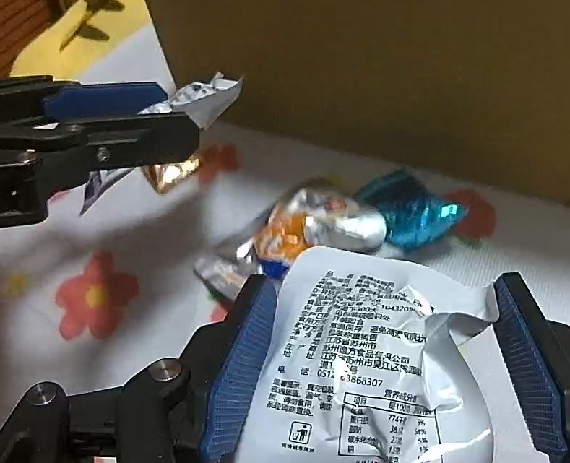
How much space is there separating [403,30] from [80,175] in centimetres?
13.5

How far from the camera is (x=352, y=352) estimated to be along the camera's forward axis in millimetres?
97

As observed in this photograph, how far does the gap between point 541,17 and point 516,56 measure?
0.021 meters

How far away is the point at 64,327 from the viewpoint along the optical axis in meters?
0.212

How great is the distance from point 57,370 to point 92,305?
0.134 ft

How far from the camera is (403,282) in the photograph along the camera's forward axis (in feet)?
0.370

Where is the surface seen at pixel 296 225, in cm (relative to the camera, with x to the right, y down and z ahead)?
(0.5, -0.3, 20.0)

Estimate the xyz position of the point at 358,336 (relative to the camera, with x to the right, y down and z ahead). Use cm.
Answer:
(1.6, 2.5, 10.1)

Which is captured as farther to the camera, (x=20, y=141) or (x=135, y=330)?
(x=135, y=330)

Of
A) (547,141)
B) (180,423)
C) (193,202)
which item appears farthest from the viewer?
(193,202)

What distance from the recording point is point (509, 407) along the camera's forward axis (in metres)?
0.141

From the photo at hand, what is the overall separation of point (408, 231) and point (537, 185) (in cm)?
7.2

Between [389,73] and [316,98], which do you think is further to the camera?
[316,98]

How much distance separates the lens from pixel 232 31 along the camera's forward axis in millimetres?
221

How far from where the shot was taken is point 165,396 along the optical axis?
2.96 inches

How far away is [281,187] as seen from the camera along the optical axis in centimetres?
24.3

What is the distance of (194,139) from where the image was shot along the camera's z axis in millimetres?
162
